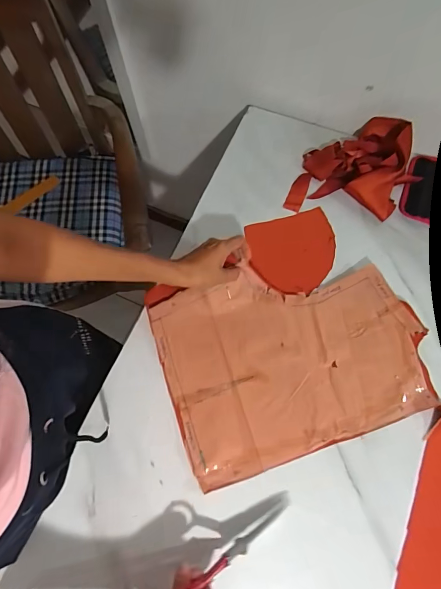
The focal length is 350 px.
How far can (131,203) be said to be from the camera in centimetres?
115.3

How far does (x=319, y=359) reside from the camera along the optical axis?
54.7 centimetres

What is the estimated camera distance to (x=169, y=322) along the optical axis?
0.572m

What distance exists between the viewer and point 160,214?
145.8 centimetres

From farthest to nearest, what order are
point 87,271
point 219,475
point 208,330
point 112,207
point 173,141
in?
point 173,141
point 112,207
point 208,330
point 219,475
point 87,271

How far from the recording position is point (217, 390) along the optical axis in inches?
21.23

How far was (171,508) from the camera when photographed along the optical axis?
0.489 meters

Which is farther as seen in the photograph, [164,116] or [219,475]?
[164,116]

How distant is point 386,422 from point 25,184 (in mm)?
1078

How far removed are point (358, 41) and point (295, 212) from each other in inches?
20.04

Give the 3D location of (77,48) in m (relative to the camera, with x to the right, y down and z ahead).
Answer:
(-0.444, -0.762, 1.086)

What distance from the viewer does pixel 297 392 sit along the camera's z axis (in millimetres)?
531

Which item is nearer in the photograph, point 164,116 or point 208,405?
point 208,405

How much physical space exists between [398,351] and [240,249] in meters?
0.290

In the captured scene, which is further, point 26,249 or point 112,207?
point 112,207

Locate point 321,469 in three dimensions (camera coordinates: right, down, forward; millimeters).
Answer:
(143, 248, 498)

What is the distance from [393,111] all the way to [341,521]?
0.679 m

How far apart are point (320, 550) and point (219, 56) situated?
97.1 cm

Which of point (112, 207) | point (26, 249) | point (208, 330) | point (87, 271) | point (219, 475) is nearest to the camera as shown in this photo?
point (26, 249)

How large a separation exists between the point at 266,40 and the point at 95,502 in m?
0.926

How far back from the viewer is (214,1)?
0.660 metres

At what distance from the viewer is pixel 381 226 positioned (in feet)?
2.029

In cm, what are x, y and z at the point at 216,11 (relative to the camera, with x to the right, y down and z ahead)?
(-0.7, -55.2, 68.6)
